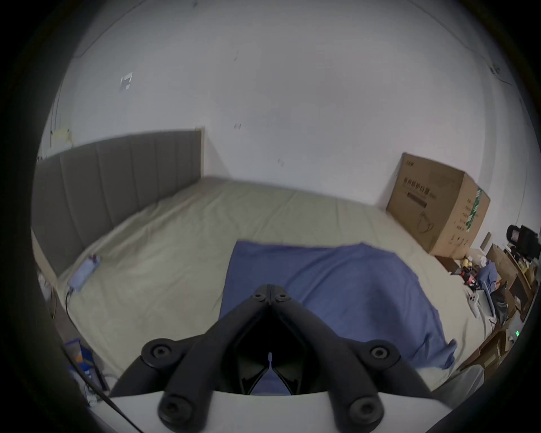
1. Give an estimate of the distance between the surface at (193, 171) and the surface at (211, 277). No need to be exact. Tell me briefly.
approx 34 inches
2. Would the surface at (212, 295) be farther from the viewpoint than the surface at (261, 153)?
no
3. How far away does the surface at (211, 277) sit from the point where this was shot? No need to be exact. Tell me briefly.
Roughly 15 inches from the viewpoint.
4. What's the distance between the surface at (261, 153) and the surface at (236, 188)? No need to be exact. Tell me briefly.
About 13 inches apart.
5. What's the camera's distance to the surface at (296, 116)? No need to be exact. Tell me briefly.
Somewhere near 36 inches.
